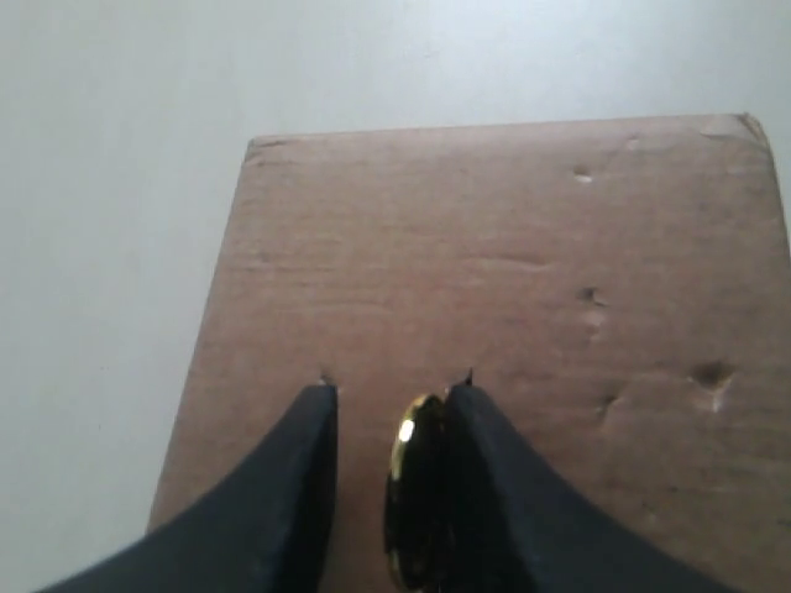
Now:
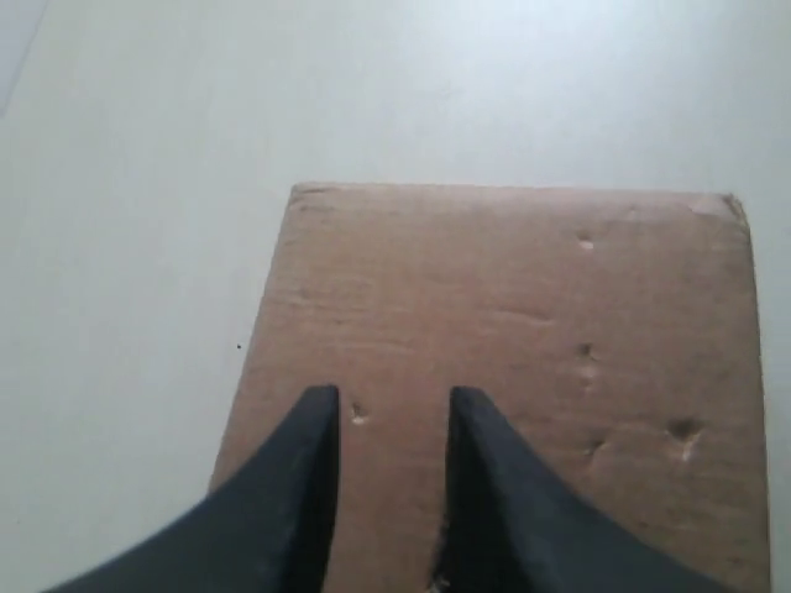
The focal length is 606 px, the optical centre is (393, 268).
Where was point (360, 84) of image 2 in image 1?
[332, 51]
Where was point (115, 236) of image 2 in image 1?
[76, 223]
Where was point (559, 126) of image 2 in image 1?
[545, 84]
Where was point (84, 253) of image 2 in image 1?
[44, 243]
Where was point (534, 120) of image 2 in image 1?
[518, 78]
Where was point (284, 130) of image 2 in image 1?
[253, 102]
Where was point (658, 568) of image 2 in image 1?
on the gripper
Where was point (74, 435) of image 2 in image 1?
[38, 436]
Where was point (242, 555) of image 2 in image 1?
on the gripper
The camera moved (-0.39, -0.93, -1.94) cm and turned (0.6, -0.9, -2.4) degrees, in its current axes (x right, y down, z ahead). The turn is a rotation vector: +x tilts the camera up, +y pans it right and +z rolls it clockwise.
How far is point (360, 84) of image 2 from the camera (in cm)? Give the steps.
Match in image 1: (332, 51)
Lens distortion: small
Without the rotation = (332, 51) rotated by (-0.6, 0.9, 2.4) degrees = (351, 56)
Disparity in y = 56 - 84 = -28 px
Pixels from centre = 56 - 268 = -212 px
Depth = (focal length * move down - pixels from centre * move ahead) / disparity = (606 * (-0.93) - (-212) * (-1.94)) / (-28) = (-563.58 - 411.28) / (-28) = -974.86 / (-28) = 34.8 cm
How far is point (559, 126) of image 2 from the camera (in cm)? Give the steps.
Match in image 1: (545, 84)
Lens distortion: small
Without the rotation = (545, 84) rotated by (-0.6, 0.9, 2.4) degrees = (562, 97)
Disparity in y = 97 - 126 = -29 px
Pixels from centre = 97 - 268 = -171 px
Depth = (focal length * move down - pixels from centre * move ahead) / disparity = (606 * (-0.93) - (-171) * (-1.94)) / (-29) = (-563.58 - 331.74) / (-29) = -895.32 / (-29) = 30.9 cm
